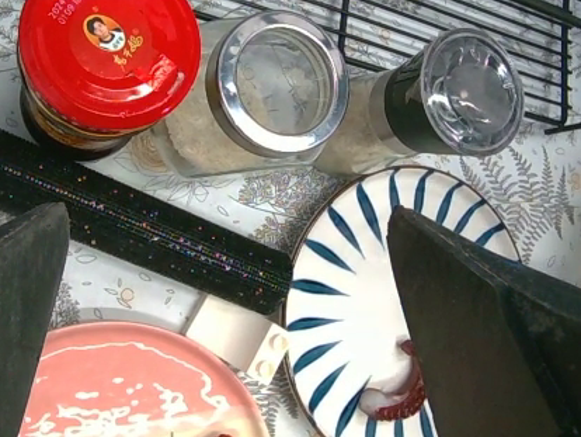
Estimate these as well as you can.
Which side edge of the image is the red-lidded jar not close to, left or right?
right
To place a caption next to the red-lidded jar inside the gap between the red-lidded jar and the gripper, should it sit to the right or left of the red-lidded jar?
right
